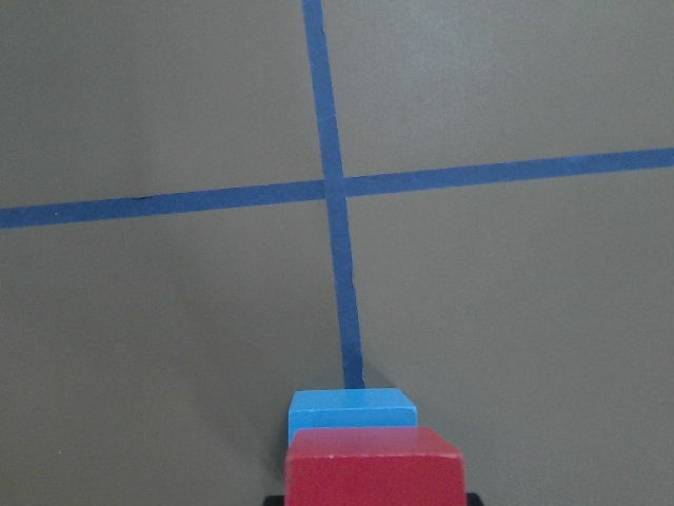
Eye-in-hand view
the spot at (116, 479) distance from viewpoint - 22.7cm
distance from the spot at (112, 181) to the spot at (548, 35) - 23.3cm
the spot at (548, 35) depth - 25.3cm
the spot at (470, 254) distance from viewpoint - 24.2cm
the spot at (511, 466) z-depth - 23.3cm
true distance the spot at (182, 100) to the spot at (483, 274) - 17.2cm
